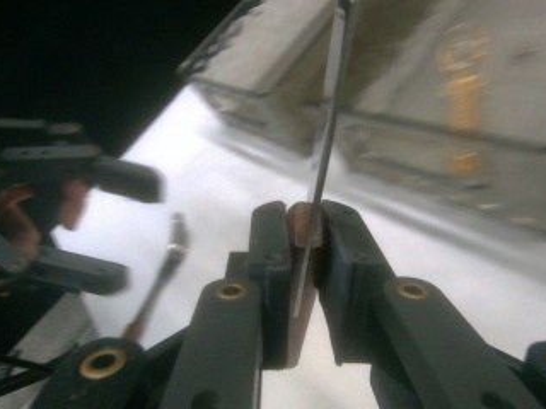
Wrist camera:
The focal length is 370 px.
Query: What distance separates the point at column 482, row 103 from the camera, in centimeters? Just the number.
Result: 26
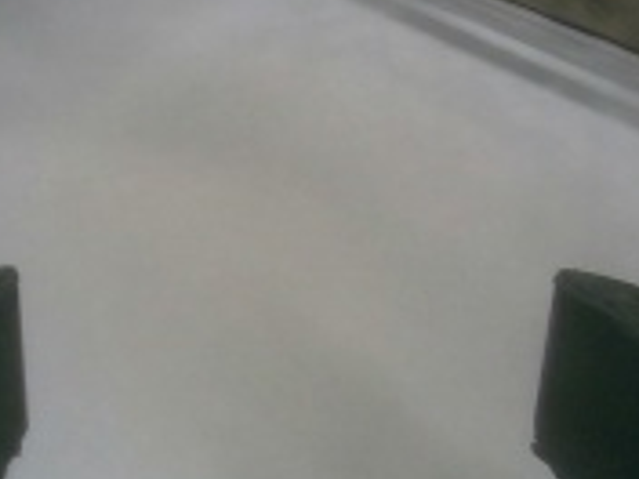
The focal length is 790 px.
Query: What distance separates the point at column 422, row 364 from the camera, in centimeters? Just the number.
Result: 20
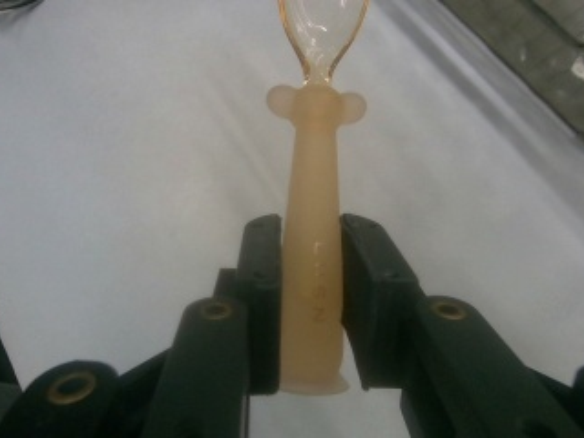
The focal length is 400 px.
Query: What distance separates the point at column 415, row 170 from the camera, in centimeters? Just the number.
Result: 17
